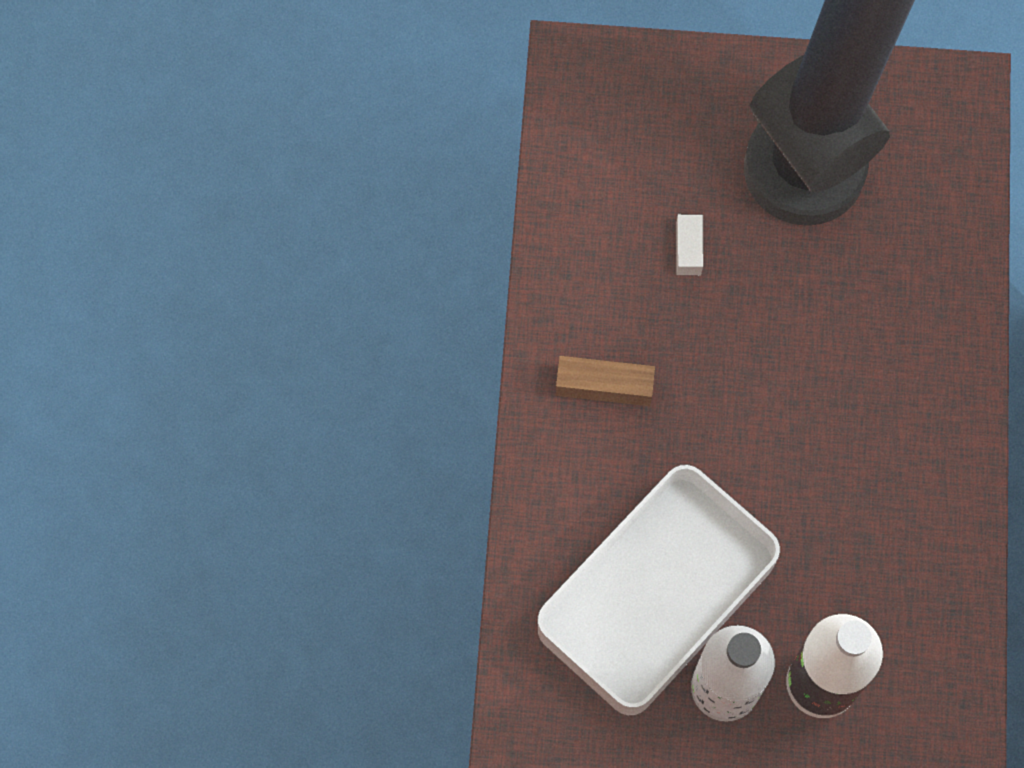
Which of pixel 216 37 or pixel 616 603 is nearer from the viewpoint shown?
pixel 616 603

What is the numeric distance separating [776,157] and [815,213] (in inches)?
2.77

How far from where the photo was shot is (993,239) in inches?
90.81

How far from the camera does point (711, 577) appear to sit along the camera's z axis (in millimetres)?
2189

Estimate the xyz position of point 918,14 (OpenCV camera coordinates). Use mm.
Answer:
(600, -545, 3270)

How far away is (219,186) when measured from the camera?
3.180 metres

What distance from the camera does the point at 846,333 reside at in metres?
2.273

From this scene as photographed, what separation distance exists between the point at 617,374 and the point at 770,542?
0.746ft

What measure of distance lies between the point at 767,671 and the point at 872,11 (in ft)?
1.968

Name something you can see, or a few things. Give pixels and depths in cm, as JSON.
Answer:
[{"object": "block", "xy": [605, 381], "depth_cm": 222.3}]

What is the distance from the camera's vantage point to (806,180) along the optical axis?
2.194 m

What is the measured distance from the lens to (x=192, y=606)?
9.797 ft

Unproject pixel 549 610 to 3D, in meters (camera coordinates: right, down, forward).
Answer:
(0.037, 0.221, 2.165)

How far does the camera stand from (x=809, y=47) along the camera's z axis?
2.082 meters

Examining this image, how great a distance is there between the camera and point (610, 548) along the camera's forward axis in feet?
7.211

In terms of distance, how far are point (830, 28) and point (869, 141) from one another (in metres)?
0.204

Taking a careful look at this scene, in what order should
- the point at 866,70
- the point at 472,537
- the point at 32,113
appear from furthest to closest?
the point at 32,113 > the point at 472,537 > the point at 866,70

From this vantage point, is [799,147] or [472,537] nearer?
[799,147]
